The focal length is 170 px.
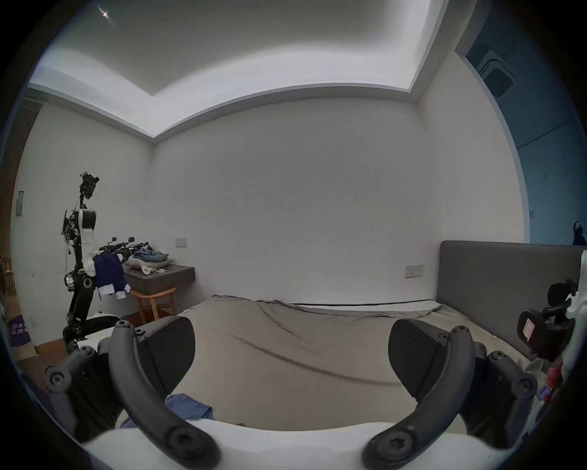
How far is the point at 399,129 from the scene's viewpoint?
0.91 m

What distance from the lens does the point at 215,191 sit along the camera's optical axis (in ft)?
3.77

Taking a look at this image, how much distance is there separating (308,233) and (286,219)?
159 millimetres

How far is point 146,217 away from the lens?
1311 millimetres

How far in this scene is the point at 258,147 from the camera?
3.540 ft

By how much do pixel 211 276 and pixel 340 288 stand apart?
3.071 ft

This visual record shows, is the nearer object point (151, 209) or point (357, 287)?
point (357, 287)

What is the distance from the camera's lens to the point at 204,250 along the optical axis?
3.941 feet

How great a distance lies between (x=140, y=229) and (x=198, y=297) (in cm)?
98.8

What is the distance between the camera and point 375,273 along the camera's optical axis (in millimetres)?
1009

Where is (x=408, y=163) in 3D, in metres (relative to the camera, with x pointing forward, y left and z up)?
(0.923, -0.754, 0.479)

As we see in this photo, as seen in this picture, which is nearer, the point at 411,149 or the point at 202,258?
the point at 411,149

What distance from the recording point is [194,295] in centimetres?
125.4

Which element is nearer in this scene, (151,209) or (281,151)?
(281,151)

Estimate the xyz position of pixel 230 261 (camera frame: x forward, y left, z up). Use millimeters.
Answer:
(1167, 446, -181)

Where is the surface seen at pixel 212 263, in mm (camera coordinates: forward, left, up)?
(1196, 611, -205)

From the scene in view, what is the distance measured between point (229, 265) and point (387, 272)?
3.523ft

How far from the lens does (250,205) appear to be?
1112 mm

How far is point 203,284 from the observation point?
4.027 ft

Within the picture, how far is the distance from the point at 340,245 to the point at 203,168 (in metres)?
1.14

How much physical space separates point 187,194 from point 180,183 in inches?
5.69
